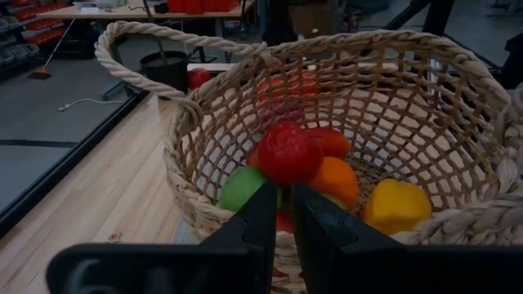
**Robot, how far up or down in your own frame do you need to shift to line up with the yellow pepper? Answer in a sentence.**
Jog 10.2 cm down.

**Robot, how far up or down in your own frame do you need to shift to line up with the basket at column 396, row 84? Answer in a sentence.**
Jog 2.2 cm up.

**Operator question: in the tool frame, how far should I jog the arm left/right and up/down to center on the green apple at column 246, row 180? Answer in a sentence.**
Move 3.2 cm left and 8.7 cm down.

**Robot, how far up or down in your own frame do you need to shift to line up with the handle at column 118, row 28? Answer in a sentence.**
Jog 8.1 cm up.

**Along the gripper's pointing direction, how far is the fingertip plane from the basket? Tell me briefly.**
Approx. 22.6 cm.

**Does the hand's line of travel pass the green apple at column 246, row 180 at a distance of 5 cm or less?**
no

